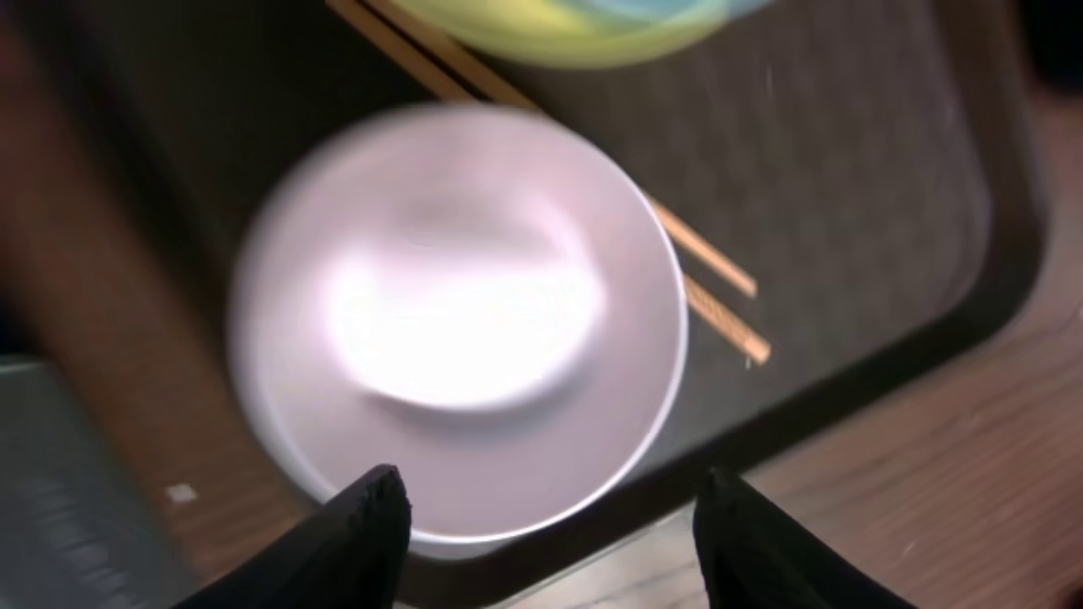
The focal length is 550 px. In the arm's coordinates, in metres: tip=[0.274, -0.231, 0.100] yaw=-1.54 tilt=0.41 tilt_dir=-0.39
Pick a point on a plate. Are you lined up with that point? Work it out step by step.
Plate: at (461, 313)
Spot straight below the gripper: (492, 375)
Error right in the picture ≈ -0.011 m
Error up in the picture ≈ 0.022 m
Picture right, in the arm's axes = (cos(yaw), sin(yaw)) = (cos(-1.54), sin(-1.54)) = (0.031, -1.000)
Picture up, in the arm's axes = (-sin(yaw), cos(yaw)) = (1.000, 0.031)
Move = error right * picture right + error up * picture up = -0.011 * (0.031, -1.000) + 0.022 * (1.000, 0.031) = (0.022, 0.012) m
Goal = tip + move = (0.274, -0.231) + (0.022, 0.012) = (0.296, -0.219) m
Length of the move = sqrt(0.022^2 + 0.012^2) = 0.025 m
Lined up (within 0.02 m)? 0.025 >= 0.02, so no
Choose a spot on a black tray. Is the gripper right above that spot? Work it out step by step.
Black tray: at (833, 151)
Spot straight below the gripper: (492, 375)
Error right in the picture ≈ 0.131 m
Error up in the picture ≈ 0.084 m
Picture right, in the arm's axes = (cos(yaw), sin(yaw)) = (cos(-1.54), sin(-1.54)) = (0.031, -1.000)
Picture up, in the arm's axes = (-sin(yaw), cos(yaw)) = (1.000, 0.031)
Move = error right * picture right + error up * picture up = 0.131 * (0.031, -1.000) + 0.084 * (1.000, 0.031) = (0.088, -0.128) m
Goal = tip + move = (0.274, -0.231) + (0.088, -0.128) = (0.362, -0.359) m
Length of the move = sqrt(0.088^2 + (-0.128)^2) = 0.155 m
Lined up (within 0.02 m)? 0.155 >= 0.02, so no
